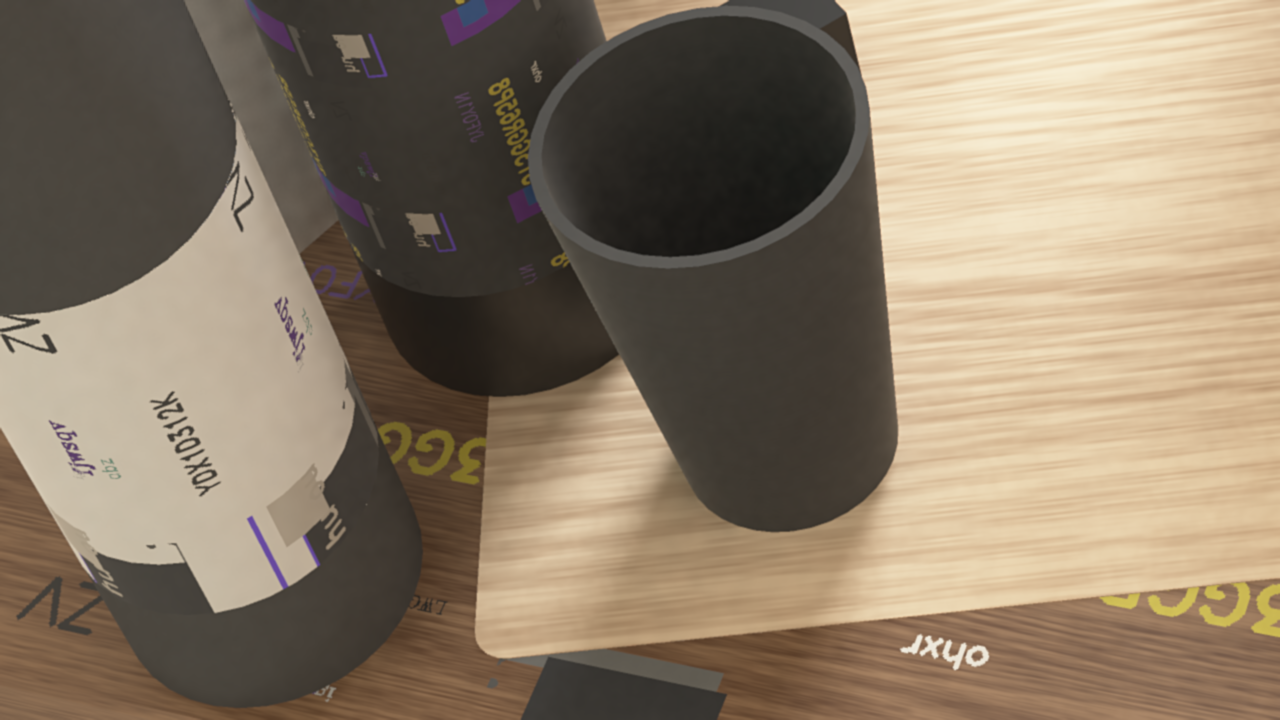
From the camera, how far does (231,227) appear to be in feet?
2.350

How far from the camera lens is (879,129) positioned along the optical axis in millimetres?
886

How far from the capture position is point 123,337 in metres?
0.710

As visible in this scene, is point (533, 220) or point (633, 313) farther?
point (533, 220)

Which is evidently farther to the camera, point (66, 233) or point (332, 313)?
point (332, 313)

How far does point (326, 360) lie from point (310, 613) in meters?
0.064

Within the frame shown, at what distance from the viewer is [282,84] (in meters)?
0.797

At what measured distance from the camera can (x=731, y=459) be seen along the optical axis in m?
0.788

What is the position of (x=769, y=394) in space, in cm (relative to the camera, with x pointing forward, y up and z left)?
(76.3, -0.8, -2.9)

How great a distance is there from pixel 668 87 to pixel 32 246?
16.2 centimetres

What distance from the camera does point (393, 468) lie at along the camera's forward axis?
821mm

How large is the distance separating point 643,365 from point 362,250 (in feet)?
0.326

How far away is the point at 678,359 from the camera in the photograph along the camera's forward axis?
2.473 feet

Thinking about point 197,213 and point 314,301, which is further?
point 314,301

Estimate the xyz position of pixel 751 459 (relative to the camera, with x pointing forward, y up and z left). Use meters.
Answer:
(0.786, -0.023, -0.025)

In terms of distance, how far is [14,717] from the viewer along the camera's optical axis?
851 mm

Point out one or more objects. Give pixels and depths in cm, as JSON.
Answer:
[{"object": "cup", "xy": [761, 315], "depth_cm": 73.8}]

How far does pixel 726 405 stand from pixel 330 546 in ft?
0.320
